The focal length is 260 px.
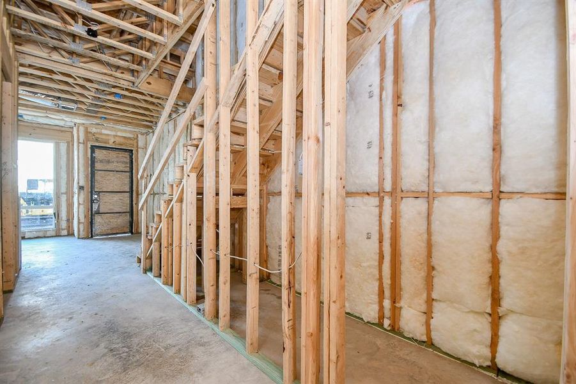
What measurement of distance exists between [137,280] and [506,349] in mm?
4585

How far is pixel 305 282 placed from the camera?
172 centimetres

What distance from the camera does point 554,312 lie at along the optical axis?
183 centimetres

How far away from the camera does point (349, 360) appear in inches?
87.9

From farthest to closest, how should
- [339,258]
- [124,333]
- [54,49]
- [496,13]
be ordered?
[54,49]
[124,333]
[496,13]
[339,258]

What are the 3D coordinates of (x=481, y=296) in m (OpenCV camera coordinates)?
(1.59, 0.86, 2.13)

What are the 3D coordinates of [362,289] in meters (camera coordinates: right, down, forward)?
(0.83, 1.08, 2.88)

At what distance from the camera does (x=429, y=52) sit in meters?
2.39

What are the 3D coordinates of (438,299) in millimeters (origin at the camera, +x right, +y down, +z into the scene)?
(1373, 981, 2359)

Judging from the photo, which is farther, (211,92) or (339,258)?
(211,92)

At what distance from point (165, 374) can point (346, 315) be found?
1.93 metres

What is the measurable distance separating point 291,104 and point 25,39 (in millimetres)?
4699

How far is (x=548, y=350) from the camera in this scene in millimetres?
1854

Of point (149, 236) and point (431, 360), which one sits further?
point (149, 236)

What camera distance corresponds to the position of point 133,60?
4578 mm

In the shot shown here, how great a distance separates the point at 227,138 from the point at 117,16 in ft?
11.1

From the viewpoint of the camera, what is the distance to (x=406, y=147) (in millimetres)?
2549

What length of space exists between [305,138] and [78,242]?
310 inches

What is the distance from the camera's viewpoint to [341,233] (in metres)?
1.56

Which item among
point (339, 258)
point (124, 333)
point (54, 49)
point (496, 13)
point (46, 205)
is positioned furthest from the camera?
point (46, 205)

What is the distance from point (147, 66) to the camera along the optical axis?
4480mm

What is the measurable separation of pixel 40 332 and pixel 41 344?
28 centimetres

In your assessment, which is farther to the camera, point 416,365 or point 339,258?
point 416,365
